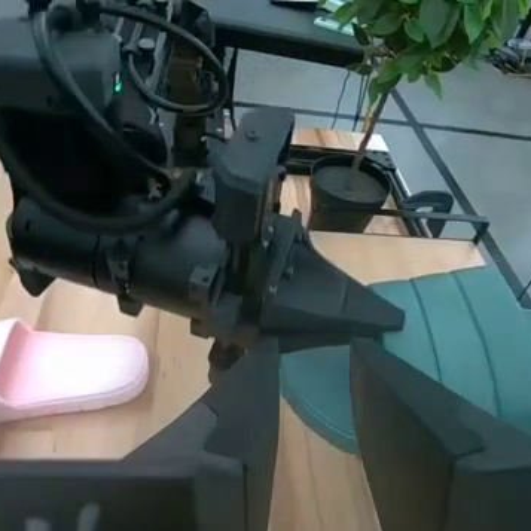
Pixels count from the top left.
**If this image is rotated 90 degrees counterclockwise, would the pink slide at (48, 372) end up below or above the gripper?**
below

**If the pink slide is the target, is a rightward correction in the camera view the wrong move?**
yes

